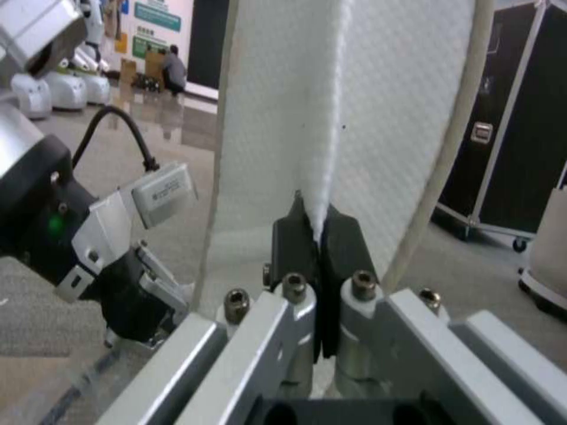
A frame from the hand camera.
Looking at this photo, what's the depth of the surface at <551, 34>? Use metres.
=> 1.8 meters
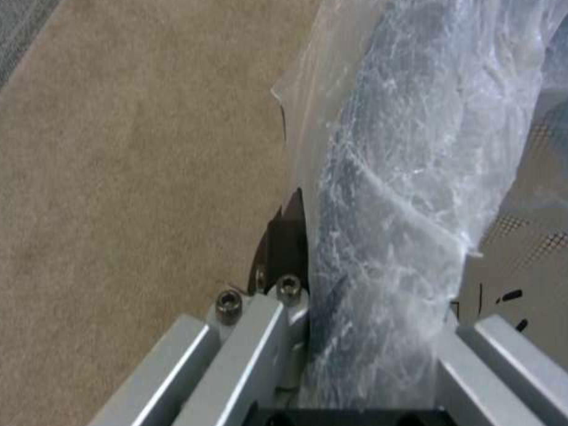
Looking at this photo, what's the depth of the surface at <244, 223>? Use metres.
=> 0.4 meters
